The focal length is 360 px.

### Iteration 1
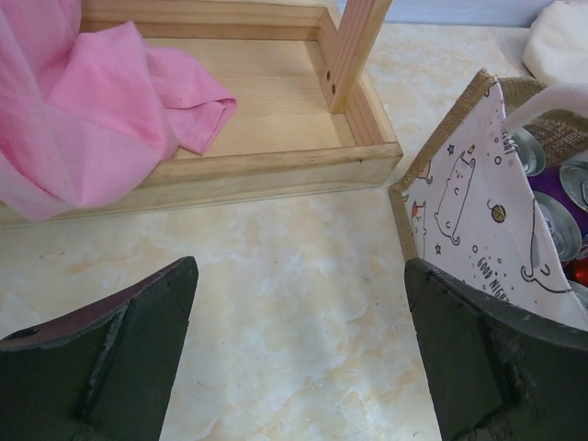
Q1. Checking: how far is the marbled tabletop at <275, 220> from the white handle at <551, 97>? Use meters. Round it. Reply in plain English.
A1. approx 0.22m


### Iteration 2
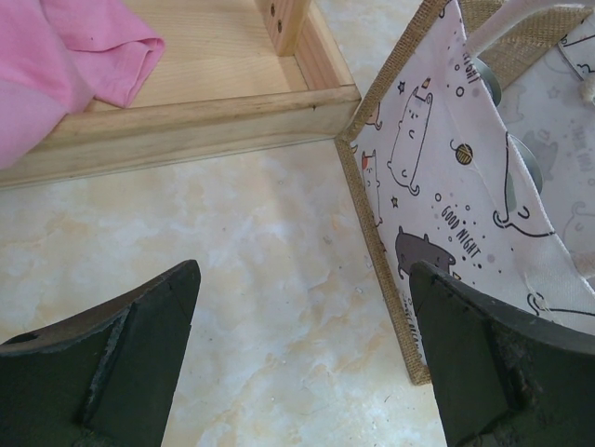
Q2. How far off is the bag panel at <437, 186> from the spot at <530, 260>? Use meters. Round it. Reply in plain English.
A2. That's roughly 0.07m.

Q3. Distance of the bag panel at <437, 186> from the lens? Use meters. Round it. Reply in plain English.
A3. About 0.22m from the camera.

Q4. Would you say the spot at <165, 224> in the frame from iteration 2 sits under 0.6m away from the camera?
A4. yes

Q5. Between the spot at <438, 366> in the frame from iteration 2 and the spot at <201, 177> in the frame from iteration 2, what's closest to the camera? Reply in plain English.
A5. The spot at <438, 366> in the frame from iteration 2 is closer to the camera.

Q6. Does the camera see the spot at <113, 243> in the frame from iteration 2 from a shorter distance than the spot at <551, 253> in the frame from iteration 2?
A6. no

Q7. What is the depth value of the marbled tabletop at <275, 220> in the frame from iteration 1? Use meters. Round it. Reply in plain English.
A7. It's roughly 0.33m from the lens.

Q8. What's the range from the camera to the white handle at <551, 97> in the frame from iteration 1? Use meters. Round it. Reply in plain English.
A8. Maybe 0.17m.

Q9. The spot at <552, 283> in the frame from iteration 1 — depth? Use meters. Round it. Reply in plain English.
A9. Roughly 0.19m from the viewpoint.

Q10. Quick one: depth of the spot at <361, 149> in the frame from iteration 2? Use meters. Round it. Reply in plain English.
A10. Roughly 0.31m from the viewpoint.

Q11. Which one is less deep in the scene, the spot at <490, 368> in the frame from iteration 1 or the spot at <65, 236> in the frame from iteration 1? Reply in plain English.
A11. The spot at <490, 368> in the frame from iteration 1 is nearer the lens.

